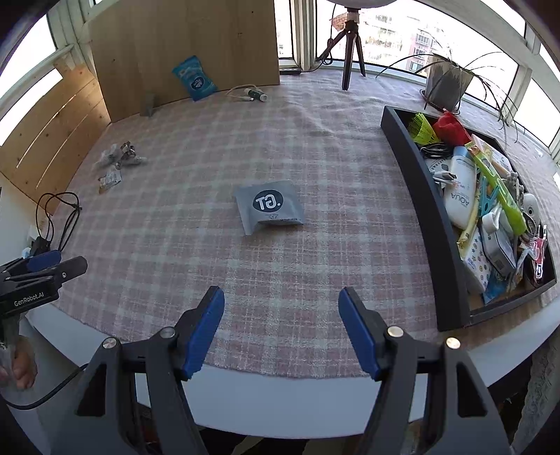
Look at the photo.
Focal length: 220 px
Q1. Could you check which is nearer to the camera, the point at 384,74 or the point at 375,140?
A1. The point at 375,140.

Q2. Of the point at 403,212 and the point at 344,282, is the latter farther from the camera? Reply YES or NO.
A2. NO.

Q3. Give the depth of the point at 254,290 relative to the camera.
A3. Approx. 21.2cm.

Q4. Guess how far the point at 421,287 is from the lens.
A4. Approx. 19.7cm.

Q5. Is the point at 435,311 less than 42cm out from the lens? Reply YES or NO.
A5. YES.

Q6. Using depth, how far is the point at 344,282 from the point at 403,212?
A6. Approx. 12.5cm.

